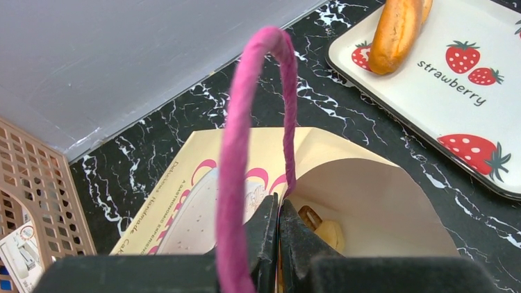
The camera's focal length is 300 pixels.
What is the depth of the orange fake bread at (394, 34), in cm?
41.8
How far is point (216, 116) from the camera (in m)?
0.473
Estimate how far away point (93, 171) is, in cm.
46.6
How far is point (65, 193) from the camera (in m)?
0.431
